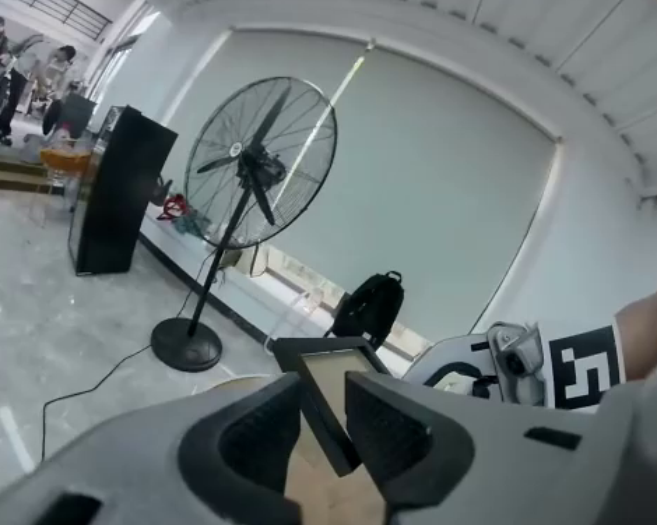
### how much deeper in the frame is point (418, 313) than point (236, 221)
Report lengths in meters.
0.49 m

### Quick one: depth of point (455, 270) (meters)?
1.34 m

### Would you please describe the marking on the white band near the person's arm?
It has a blocky black-and-white square pattern, like a printed tracking marker.

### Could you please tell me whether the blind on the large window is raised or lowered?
The blind is lowered over most of the window.

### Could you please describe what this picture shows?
A gripper's dark jaws are around a dark-framed object in a bright room with a black pedestal fan, a black backpack, a large window covered by a blind, and people in the background.

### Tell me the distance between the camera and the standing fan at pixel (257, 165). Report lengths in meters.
0.81 m

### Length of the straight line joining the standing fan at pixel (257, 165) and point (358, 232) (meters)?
0.83 m

